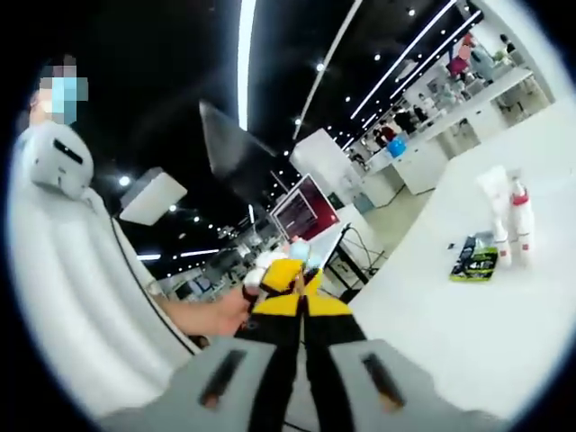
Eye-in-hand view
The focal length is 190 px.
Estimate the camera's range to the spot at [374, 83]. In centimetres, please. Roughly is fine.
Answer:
403 centimetres
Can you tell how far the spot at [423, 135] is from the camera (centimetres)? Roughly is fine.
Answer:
249 centimetres
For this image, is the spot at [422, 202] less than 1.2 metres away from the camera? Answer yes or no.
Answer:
no
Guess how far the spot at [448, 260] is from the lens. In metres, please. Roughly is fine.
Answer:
0.35 metres
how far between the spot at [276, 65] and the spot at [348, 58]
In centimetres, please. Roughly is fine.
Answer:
162 centimetres
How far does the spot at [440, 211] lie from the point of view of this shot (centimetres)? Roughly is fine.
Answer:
56 centimetres
